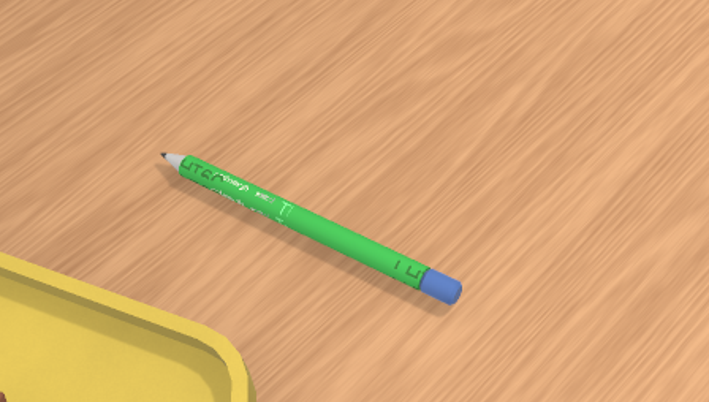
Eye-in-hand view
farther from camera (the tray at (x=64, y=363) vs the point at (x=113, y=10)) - the point at (x=113, y=10)
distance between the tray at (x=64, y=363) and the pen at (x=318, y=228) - 83 mm
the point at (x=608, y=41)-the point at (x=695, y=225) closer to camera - the point at (x=695, y=225)
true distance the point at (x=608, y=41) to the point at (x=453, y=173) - 79 mm
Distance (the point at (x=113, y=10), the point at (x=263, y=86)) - 76 mm
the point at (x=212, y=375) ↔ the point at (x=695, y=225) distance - 151 mm
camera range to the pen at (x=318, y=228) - 284 mm
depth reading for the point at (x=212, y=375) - 266 mm
